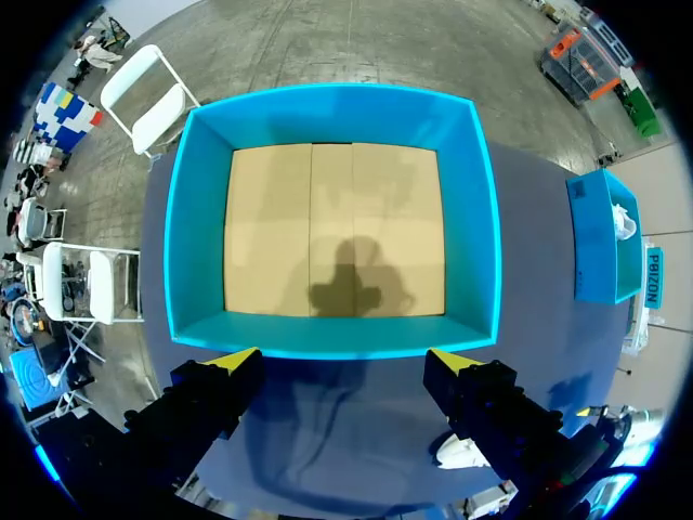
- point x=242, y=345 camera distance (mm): 207
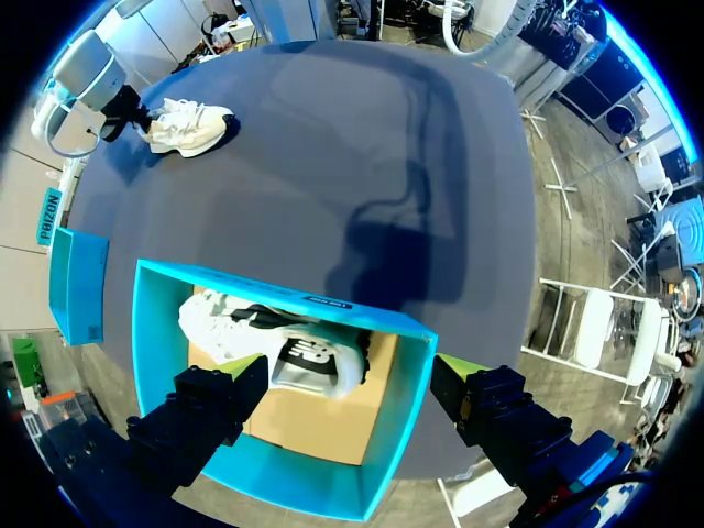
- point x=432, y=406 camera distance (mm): 317
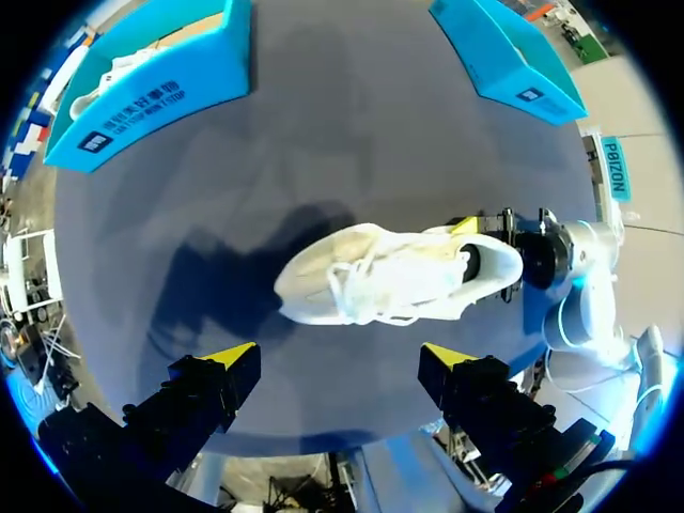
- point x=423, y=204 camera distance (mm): 296
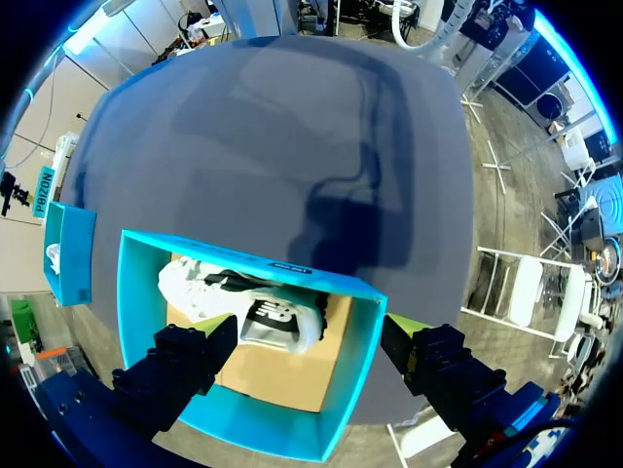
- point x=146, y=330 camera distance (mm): 270
